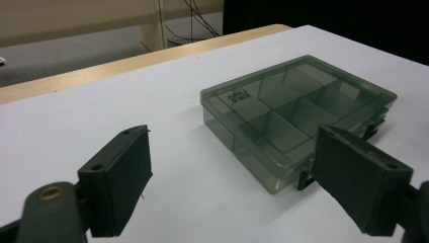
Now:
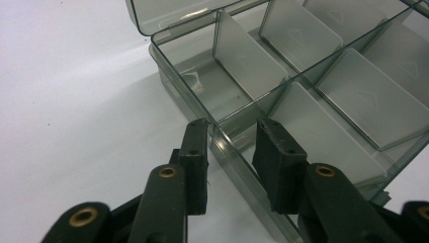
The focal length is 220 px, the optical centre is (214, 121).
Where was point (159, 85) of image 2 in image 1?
[201, 123]
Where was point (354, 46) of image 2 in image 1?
[306, 97]
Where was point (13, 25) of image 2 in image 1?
[122, 96]
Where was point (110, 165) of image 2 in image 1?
[177, 159]
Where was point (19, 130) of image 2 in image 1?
hidden
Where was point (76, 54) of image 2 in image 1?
[155, 108]
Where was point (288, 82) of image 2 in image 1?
[270, 112]
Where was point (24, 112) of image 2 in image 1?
hidden
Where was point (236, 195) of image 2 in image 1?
[247, 174]
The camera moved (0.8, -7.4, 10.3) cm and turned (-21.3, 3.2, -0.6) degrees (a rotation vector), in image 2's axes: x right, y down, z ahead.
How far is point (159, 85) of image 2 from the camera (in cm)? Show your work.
Same point in image 1: (201, 123)
Lens distortion: small
Corrected for the turn = (201, 123) rotated by (21.3, -3.2, 0.6) degrees = (188, 37)
Parallax in y = 37 - 85 = -48 px
Pixels from centre = 37 - 121 = -84 px
Depth = (focal length * move down - pixels from centre * move ahead) / parallax = (220 * (-7.4) - (-84) * 10.3) / (-48) = (-1628 - (-865.2)) / (-48) = -762.8 / (-48) = 15.9 cm
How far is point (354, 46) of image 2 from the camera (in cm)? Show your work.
Same point in image 1: (306, 97)
Lens distortion: small
Corrected for the turn = (306, 97) rotated by (21.3, -3.2, 0.6) degrees = (302, 9)
Parallax in x = 302 - 354 = -52 px
Pixels from centre = 302 - 214 = 88 px
Depth = (focal length * move right - pixels from centre * move ahead) / parallax = (220 * 0.8 - 88 * 10.3) / (-52) = (176 - 906.4) / (-52) = -730.4 / (-52) = 14.0 cm
